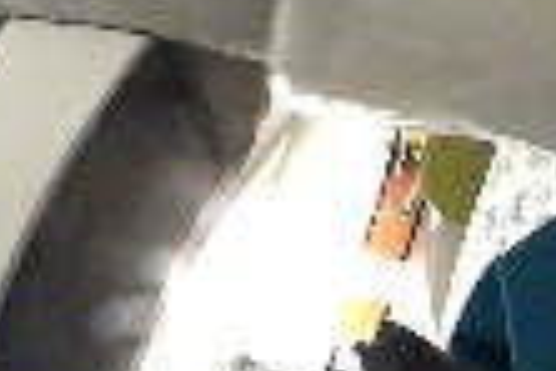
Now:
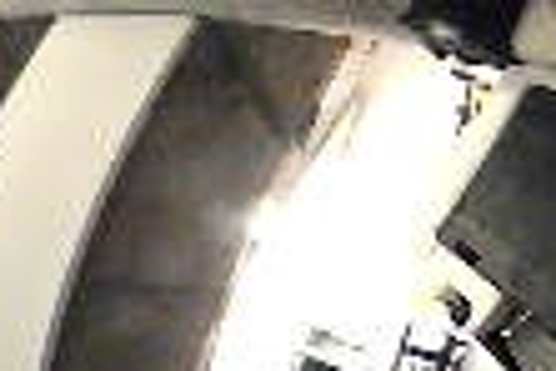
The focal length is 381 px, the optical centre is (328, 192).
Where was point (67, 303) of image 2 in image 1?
[1, 309]
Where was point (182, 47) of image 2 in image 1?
[134, 62]
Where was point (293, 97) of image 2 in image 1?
[232, 123]
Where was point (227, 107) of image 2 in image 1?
[170, 126]
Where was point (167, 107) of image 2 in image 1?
[114, 118]
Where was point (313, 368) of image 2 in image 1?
out of view
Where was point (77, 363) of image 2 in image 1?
out of view
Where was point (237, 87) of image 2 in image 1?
[181, 107]
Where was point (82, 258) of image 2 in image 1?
[19, 265]
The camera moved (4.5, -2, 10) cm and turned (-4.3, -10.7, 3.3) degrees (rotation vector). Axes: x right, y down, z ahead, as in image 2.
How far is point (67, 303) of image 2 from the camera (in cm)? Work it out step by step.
Same point in image 1: (1, 309)
Lens distortion: too large to triangulate
Depth ≈ 160.7 cm
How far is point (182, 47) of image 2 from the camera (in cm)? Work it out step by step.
Same point in image 1: (134, 62)
Lens distortion: too large to triangulate
Depth ≈ 188.0 cm
